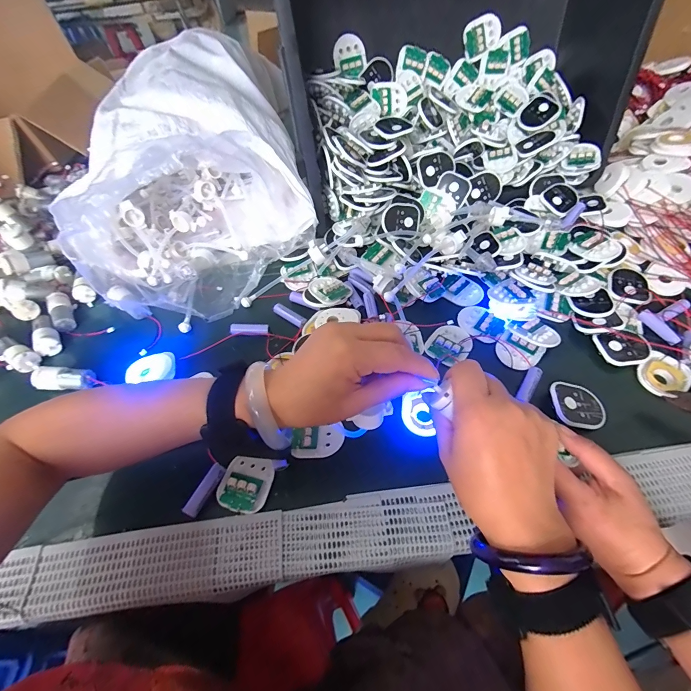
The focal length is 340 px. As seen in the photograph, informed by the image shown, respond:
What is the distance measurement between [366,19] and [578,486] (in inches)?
26.26

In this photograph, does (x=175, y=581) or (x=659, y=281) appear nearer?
(x=175, y=581)

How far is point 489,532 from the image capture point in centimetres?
21.8

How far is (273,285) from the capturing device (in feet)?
1.631

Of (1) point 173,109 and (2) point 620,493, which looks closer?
(2) point 620,493

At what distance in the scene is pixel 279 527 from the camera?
12.47 inches

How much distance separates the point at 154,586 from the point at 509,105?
0.779 metres

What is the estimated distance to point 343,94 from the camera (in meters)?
0.523

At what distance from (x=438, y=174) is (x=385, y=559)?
1.672ft

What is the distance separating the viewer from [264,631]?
1.665 feet

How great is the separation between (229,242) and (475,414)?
470 millimetres

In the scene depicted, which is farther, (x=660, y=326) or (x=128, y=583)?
(x=660, y=326)

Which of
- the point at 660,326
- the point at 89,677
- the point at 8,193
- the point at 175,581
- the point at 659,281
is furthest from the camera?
the point at 8,193

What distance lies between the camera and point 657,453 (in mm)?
339

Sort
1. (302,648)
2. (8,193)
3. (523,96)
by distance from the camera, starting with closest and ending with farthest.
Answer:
(302,648) → (523,96) → (8,193)

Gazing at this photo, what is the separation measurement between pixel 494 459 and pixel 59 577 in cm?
37.9

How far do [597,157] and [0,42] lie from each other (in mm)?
1267

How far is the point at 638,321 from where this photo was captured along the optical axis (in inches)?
16.61

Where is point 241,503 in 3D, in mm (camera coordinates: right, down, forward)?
(-99, 151, 327)

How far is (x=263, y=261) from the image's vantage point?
485mm

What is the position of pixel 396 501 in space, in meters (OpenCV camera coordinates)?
(0.049, 0.148, 0.328)

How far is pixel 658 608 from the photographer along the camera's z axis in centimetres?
25.1

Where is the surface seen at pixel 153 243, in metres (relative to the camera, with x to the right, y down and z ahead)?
(-0.279, -0.148, 0.499)
